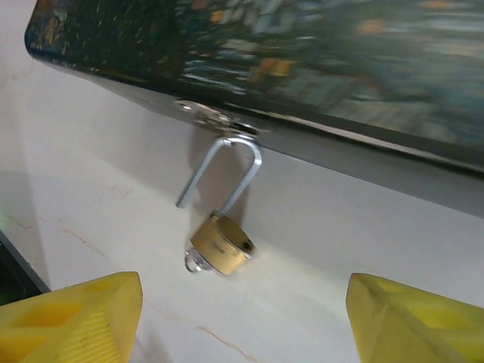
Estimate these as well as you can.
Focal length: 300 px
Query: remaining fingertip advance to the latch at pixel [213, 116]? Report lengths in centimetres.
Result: Something like 3.3cm.
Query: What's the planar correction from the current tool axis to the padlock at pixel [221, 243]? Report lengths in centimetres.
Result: Go 1.2cm to the left and 2.7cm down.
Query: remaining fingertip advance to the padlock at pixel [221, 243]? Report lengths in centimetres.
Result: Something like 5.6cm.
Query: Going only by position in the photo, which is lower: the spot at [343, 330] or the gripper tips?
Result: In the photo, the spot at [343, 330] appears lower than the gripper tips.
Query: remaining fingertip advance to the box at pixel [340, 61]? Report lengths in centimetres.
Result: Something like 1.0cm.
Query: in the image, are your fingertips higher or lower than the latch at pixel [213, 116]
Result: The fingertips are lower in the image.
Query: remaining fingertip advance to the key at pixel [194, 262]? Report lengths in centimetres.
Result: Something like 7.4cm.
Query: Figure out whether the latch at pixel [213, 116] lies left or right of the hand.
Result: left
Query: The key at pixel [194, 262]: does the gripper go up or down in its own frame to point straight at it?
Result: Move down.
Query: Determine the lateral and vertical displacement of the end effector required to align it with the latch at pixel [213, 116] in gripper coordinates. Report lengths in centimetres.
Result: Shift 1.1cm to the left and 4.6cm up.
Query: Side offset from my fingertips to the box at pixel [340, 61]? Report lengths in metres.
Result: From here, 0.023m to the right.
